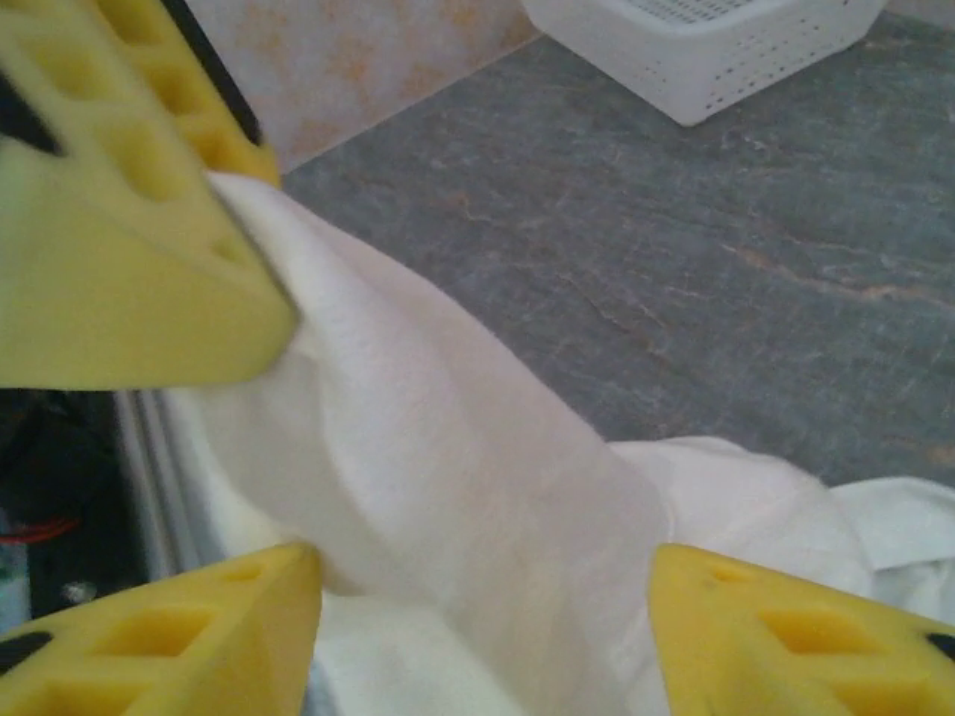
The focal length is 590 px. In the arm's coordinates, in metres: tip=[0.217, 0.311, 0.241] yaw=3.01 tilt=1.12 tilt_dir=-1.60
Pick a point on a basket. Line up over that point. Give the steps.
Basket: pixel (716, 38)
Going straight down, the gripper lands at: (485, 572)
Gap right in the image ≈ 0.139 m
Gap up in the image ≈ 0.385 m
Image right, in the arm's axes = (cos(yaw), sin(yaw)) = (cos(3.01), sin(3.01)) = (-0.991, 0.131)
Image up, in the arm's axes = (-sin(yaw), cos(yaw)) = (-0.131, -0.991)
Move = gap right · image right + gap up · image up = 0.139 · (-0.991, 0.131) + 0.385 · (-0.131, -0.991) = (-0.188, -0.363) m
New position = tip + move = (0.217, 0.311) + (-0.188, -0.363) = (0.029, -0.052) m
Length of the move = √((-0.188)² + (-0.363)²) = 0.409 m
Lined up before moving (within 0.02 m)? 0.409 ≥ 0.02, so no
